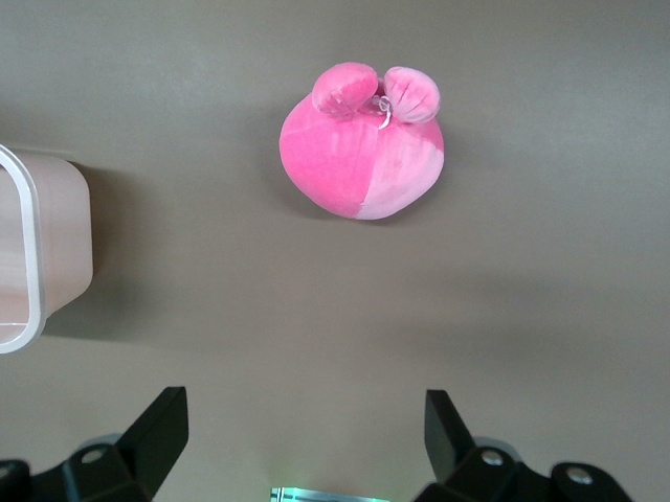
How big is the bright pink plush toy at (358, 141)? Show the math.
Actual size ≈ 17.4 cm
Edge pixels: (280, 141), (442, 141)
Size in pixels = 442 - 280 = 162 px
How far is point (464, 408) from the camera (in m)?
0.61
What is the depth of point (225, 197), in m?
0.55
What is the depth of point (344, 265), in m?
0.56
